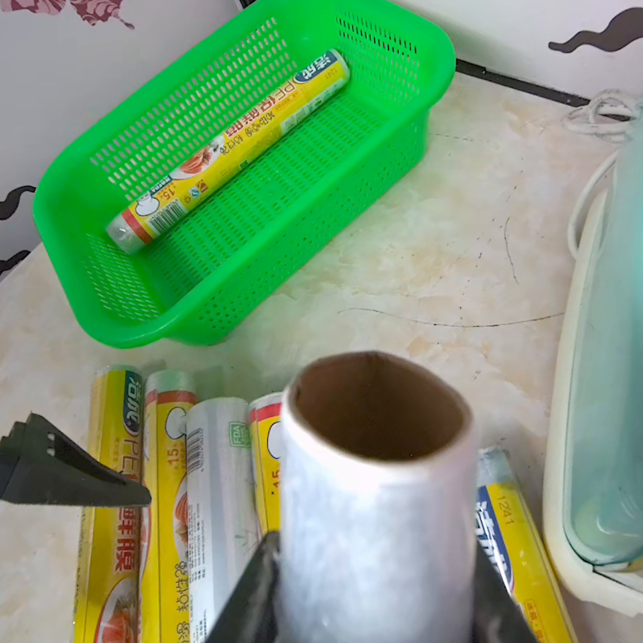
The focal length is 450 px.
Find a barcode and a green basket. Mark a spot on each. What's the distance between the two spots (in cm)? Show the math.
Barcode: pixel (172, 213), depth ~ 47.3 cm
Green basket: pixel (216, 241), depth ~ 47.1 cm
Gap in the image plane ~ 5.4 cm
Depth gap = 47.3 - 47.1 = 0.2 cm
Distance = sqrt(gap in the image plane**2 + depth gap**2) = sqrt(5.4**2 + 0.2**2) = 5.4 cm
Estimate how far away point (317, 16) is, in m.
0.50
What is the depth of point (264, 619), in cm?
7.6
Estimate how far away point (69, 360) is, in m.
0.45
